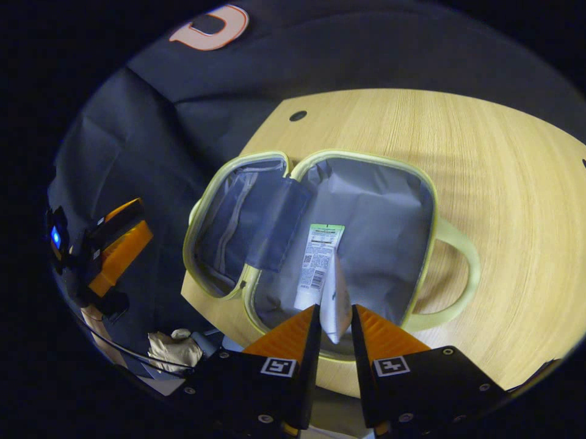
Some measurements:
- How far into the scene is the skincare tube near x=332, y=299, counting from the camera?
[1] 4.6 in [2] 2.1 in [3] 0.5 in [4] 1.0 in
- [1] 4.6 in
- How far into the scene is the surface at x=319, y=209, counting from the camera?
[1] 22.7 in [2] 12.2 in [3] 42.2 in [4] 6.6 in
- [2] 12.2 in
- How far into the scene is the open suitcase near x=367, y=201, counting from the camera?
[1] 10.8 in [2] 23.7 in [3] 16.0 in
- [1] 10.8 in
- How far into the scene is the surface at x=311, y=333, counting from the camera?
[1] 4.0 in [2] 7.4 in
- [1] 4.0 in
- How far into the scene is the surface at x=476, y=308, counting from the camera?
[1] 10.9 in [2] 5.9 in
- [2] 5.9 in
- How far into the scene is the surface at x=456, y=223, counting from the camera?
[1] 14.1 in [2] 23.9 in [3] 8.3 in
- [3] 8.3 in
